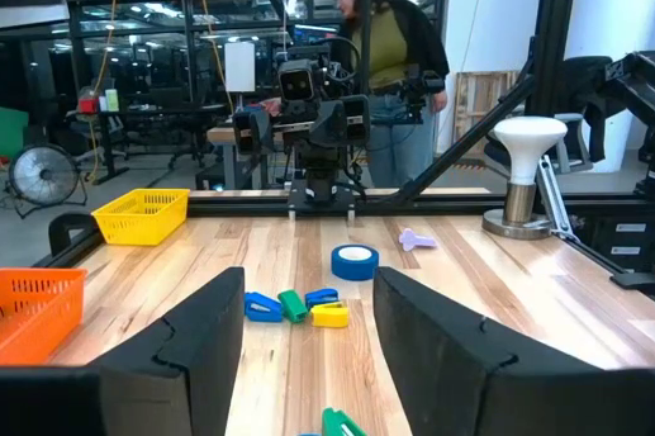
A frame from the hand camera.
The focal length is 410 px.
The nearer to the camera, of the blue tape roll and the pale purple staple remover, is the blue tape roll.
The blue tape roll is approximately 58mm in width.
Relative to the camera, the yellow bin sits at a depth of 641mm.
